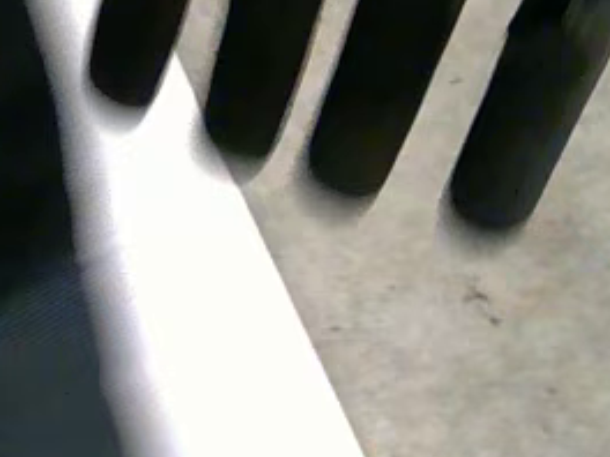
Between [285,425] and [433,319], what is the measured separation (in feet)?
0.456

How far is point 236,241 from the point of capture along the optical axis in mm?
544

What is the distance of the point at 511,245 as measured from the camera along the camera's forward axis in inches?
22.28

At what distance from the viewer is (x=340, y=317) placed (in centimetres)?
59.4

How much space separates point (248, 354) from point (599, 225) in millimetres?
221

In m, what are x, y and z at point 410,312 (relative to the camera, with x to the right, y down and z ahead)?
(0.064, 0.054, 0.584)

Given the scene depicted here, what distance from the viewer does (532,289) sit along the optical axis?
56.7cm

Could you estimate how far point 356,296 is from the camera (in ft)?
1.934

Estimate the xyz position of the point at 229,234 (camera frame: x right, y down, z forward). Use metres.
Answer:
(-0.045, 0.004, 0.536)

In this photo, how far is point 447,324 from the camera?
1.904 feet

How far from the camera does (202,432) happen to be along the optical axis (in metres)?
0.385

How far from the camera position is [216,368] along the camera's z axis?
430 millimetres

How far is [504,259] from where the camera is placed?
567 mm

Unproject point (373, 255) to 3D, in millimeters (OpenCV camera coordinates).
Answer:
(41, 17, 583)
